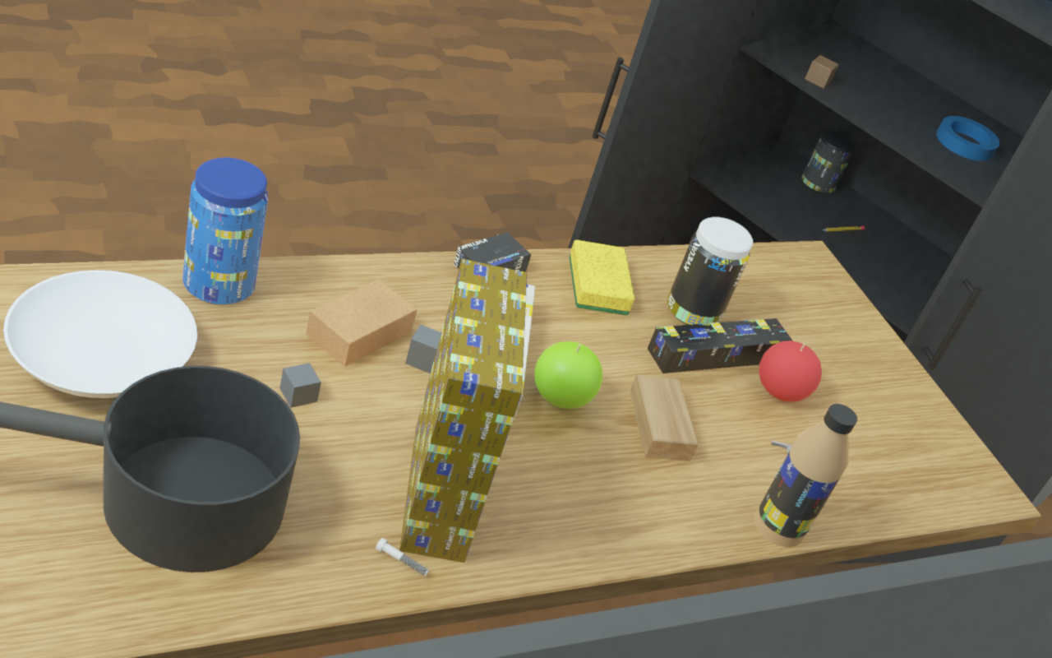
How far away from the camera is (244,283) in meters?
1.384

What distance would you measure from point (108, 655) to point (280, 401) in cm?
26.9

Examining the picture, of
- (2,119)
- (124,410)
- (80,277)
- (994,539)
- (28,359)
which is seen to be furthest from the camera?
(2,119)

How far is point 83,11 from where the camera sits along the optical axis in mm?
3003

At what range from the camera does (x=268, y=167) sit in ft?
8.905

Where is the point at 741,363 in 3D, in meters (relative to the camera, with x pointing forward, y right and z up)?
(1.538, 0.263, -0.043)

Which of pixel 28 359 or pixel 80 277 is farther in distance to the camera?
pixel 80 277

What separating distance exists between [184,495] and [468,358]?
1.036 feet

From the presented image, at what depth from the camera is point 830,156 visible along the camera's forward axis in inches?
100.70

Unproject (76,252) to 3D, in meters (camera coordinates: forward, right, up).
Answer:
(2.360, -0.841, 0.144)

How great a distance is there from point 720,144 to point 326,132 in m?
0.906

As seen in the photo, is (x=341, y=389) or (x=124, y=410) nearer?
(x=124, y=410)

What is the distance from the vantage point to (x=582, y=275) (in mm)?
1555

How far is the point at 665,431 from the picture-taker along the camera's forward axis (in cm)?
137.5

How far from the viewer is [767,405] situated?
1498 mm

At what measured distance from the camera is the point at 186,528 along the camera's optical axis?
108.0 centimetres

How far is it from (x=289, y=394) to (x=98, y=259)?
1.214 m
